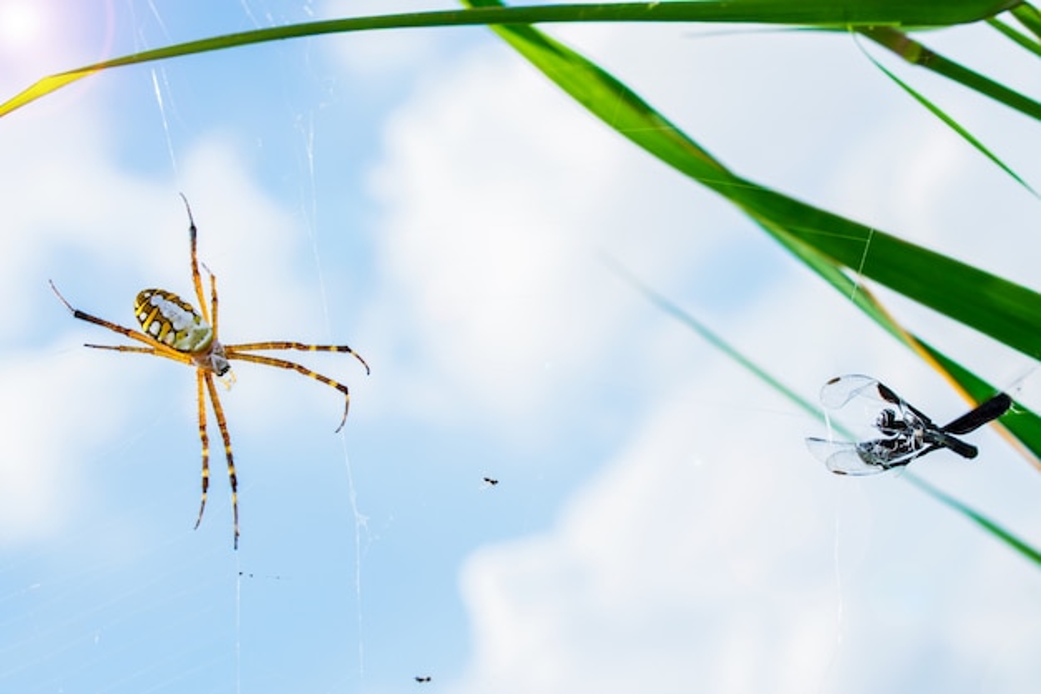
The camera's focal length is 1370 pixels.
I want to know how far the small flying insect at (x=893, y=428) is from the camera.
That's 23.6 centimetres.
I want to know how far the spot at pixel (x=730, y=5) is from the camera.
That's 18.1 centimetres.
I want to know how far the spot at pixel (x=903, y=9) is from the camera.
That's 18.1 centimetres.
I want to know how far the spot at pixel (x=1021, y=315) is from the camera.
That's 18.7 centimetres.
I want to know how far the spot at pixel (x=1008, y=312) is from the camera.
That's 18.8 centimetres.
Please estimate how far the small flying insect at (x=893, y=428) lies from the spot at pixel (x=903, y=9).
About 8.2 centimetres apart.
